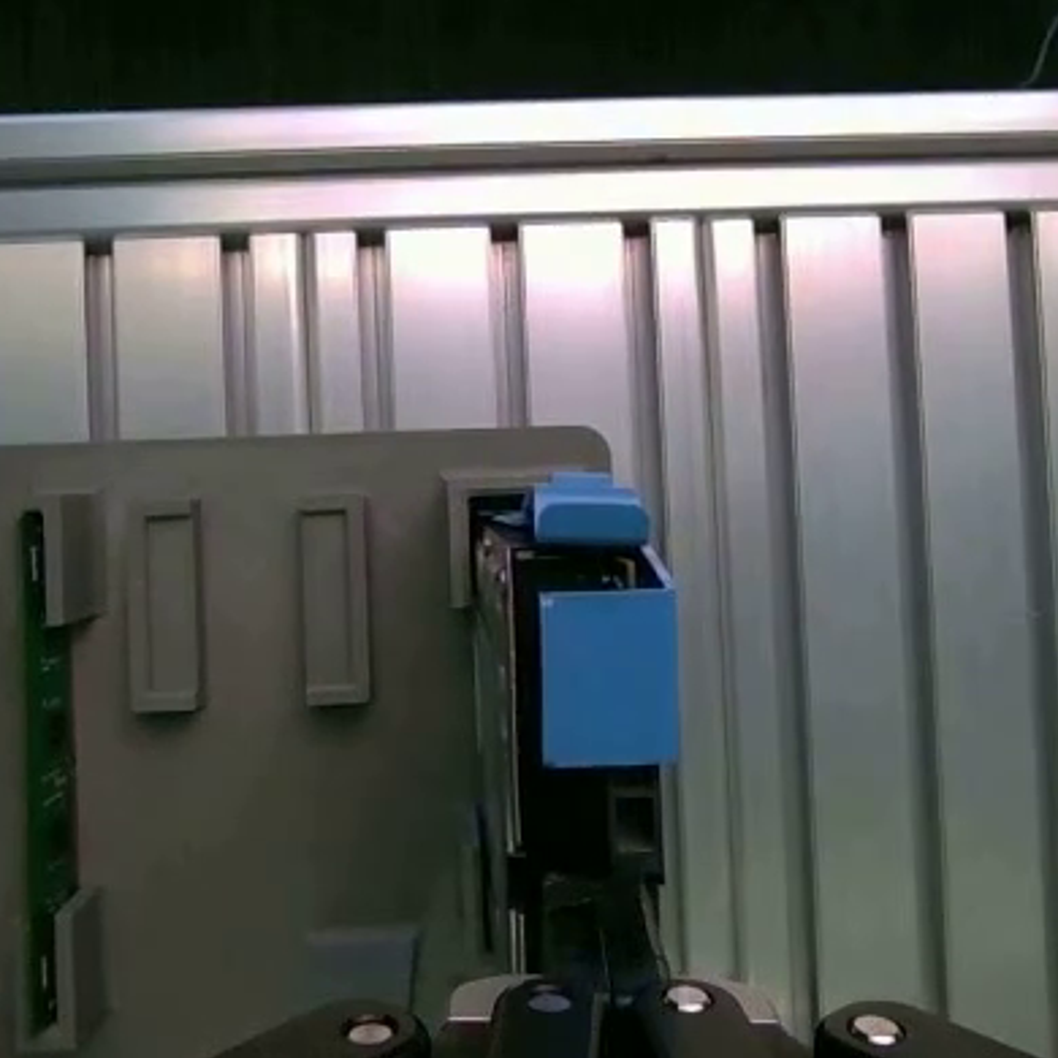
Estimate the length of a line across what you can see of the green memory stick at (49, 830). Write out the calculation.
Real size ≈ 12.9 cm
Opposite edges: (45, 535), (52, 1026)
Size in the image = √((52 - 45)² + (1026 - 535)²) = 491 px
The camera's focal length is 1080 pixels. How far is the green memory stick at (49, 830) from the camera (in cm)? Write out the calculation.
Depth = focal length × real size / size in the image = 1080 × 12.9 / 491 = 28.4 cm
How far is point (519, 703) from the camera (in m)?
0.16
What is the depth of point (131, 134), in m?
0.31
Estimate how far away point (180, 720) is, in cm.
30.0
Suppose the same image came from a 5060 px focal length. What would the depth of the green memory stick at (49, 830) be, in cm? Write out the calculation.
Depth = focal length × real size / size in the image = 5060 × 12.9 / 491 = 132.9 cm
